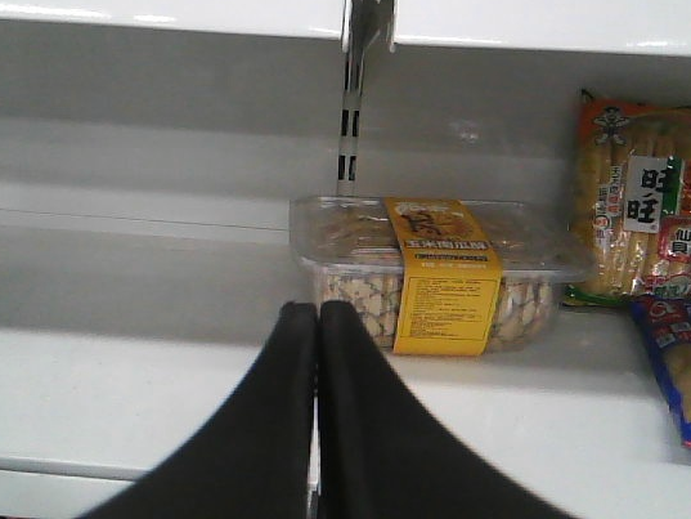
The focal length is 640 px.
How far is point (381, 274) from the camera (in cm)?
47.6
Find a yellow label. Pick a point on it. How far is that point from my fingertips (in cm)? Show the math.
Where the fingertips would meet: at (318, 349), depth ~ 12.0 cm
Yellow label: at (451, 260), depth ~ 47.3 cm
Ahead = object depth - fingertip depth = 47.3 - 12.0 = 35.3 cm
Right of the fingertips ~ 9.8 cm
Down from the fingertips ~ 2.3 cm
Straight-line distance = sqrt(ahead**2 + right**2 + down**2) = sqrt(35.3**2 + 9.8**2 + 2.3**2) = 36.7 cm
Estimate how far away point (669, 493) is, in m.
0.389
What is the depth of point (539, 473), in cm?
40.1
